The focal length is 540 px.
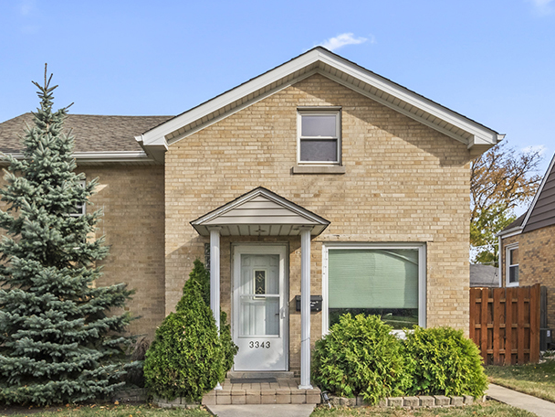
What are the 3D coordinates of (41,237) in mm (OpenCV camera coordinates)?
(-3892, 477, 8770)

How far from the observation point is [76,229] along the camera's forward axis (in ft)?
29.7

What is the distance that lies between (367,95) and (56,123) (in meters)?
5.70

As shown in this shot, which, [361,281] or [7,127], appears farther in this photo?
[7,127]

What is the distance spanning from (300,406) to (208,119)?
539cm

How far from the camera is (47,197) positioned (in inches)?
355

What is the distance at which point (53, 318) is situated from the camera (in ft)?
28.0

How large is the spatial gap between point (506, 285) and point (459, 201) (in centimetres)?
1294

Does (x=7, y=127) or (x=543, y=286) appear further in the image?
(x=543, y=286)

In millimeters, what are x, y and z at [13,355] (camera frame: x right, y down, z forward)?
(-4236, 2344, 8362)

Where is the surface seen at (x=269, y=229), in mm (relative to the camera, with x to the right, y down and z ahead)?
(-148, 390, 9598)

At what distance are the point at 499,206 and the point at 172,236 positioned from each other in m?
27.1

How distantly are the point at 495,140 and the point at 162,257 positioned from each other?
6698 mm

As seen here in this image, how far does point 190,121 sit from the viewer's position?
10006 millimetres

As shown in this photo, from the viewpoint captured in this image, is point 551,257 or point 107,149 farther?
point 551,257

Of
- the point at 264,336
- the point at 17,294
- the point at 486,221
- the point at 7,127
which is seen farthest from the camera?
the point at 486,221

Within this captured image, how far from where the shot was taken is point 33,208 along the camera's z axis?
8.80m

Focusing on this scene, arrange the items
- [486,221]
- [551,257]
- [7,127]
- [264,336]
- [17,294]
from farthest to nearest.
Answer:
1. [486,221]
2. [551,257]
3. [7,127]
4. [264,336]
5. [17,294]

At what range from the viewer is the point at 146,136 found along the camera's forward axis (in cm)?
981

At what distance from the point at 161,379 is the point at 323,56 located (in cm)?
641

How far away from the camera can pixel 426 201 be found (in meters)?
10.3

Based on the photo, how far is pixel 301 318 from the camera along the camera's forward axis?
373 inches

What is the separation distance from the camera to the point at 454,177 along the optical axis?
1036 centimetres
